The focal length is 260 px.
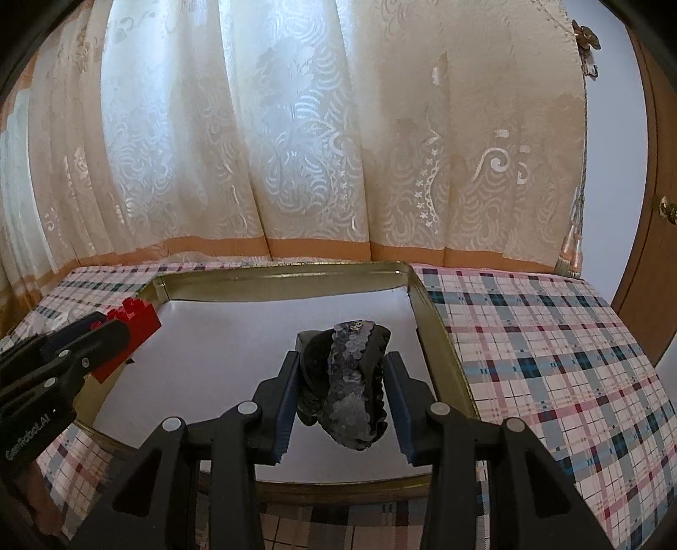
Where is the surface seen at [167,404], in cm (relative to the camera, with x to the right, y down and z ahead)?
(-14.2, 9.2, 16.2)

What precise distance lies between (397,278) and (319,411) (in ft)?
0.603

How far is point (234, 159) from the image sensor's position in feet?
0.937

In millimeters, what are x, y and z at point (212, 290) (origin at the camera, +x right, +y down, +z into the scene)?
(-144, -1, 266)

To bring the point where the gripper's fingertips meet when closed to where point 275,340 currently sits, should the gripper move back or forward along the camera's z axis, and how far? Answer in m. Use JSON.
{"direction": "forward", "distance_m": 0.100}

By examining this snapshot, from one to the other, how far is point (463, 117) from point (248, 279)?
0.991ft

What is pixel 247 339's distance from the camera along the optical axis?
230 mm

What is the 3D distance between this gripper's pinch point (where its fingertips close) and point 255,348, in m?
0.121

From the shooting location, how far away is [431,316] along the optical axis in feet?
0.627

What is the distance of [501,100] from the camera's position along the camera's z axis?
193 mm

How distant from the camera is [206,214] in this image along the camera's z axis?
34.4cm

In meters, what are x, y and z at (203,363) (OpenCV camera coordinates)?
(-0.123, 0.064, 0.203)

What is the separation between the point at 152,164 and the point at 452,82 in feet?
1.487

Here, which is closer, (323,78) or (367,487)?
(367,487)

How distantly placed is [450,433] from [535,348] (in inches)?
8.67

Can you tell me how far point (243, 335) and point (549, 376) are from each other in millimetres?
297

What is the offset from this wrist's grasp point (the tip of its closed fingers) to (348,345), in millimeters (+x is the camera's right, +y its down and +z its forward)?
(2, -13, -15)

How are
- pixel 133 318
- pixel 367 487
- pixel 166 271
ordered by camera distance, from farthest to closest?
1. pixel 166 271
2. pixel 133 318
3. pixel 367 487

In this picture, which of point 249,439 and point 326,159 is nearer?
point 249,439

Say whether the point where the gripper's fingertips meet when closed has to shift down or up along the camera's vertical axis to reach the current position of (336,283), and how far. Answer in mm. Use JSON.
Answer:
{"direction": "up", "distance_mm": 45}

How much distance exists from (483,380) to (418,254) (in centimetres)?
20.1

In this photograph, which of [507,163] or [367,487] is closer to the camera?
[367,487]

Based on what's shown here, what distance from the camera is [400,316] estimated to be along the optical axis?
244 mm

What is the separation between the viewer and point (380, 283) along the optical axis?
26.9 cm

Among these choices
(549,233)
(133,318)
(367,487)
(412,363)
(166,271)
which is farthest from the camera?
(166,271)

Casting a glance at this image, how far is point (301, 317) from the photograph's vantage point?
0.830 ft

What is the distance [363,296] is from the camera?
268 mm
